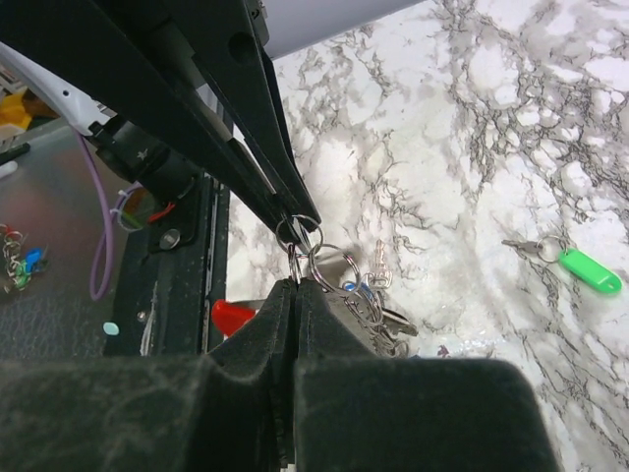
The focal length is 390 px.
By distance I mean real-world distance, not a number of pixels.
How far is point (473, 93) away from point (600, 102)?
0.13 meters

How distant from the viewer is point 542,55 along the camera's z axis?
0.44m

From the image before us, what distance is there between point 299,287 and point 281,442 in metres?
0.07

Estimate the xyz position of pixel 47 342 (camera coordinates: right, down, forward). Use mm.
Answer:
(-339, 130, 478)

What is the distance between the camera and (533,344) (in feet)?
0.97

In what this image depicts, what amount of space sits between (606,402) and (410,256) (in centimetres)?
18.3

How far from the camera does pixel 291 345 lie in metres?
0.09

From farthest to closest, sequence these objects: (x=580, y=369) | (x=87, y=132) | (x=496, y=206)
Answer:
(x=87, y=132) > (x=496, y=206) > (x=580, y=369)

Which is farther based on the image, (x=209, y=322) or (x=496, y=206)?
(x=209, y=322)

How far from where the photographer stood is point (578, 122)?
383mm

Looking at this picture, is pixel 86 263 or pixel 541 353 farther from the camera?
pixel 86 263

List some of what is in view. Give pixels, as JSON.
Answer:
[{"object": "keyring", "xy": [298, 236]}]

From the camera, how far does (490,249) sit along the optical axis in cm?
34.8

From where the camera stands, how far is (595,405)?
265 mm

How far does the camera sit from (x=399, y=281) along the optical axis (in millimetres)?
362

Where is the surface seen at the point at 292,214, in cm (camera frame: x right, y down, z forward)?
(-1.0, -0.9, 15.3)

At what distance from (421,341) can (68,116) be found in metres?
0.41

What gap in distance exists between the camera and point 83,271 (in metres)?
0.52
